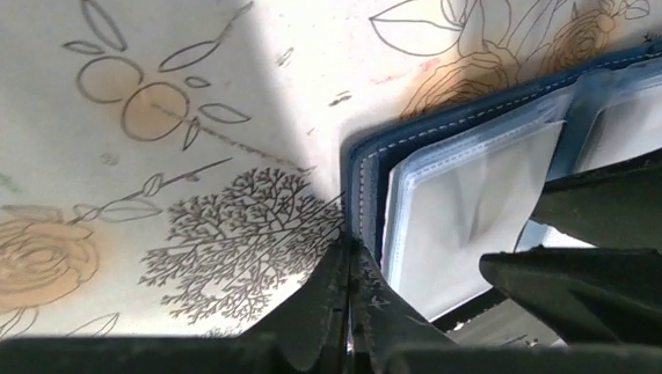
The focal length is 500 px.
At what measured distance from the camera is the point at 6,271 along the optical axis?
10.1cm

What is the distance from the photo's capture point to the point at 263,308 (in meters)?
0.15

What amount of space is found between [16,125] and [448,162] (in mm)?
95

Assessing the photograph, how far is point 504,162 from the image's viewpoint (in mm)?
143

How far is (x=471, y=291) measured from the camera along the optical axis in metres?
0.20

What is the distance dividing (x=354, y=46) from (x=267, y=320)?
5.7 centimetres

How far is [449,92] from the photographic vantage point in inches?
4.93

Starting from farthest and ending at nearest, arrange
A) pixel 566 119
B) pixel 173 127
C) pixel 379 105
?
pixel 566 119 → pixel 379 105 → pixel 173 127

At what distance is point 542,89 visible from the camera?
5.39 inches

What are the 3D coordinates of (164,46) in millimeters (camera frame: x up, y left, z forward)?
(24, 28, 85)

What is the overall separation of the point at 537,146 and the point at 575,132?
0.57 inches

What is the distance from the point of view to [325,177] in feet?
0.41

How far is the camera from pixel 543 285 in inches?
5.19

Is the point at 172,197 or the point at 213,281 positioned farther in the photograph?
the point at 213,281

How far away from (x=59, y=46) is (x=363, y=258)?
8.1cm

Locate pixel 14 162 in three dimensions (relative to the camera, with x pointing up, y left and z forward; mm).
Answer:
(4, 54, 87)

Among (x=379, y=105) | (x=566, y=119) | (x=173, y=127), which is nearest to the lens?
(x=173, y=127)

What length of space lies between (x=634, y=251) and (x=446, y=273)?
0.241ft

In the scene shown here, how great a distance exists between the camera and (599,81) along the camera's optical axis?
14.1 centimetres

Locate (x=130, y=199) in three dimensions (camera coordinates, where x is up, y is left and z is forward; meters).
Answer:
(-0.003, 0.041, 0.103)

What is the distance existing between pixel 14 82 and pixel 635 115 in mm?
163

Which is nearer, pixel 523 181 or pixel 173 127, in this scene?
pixel 173 127

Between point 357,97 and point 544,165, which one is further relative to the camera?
point 544,165
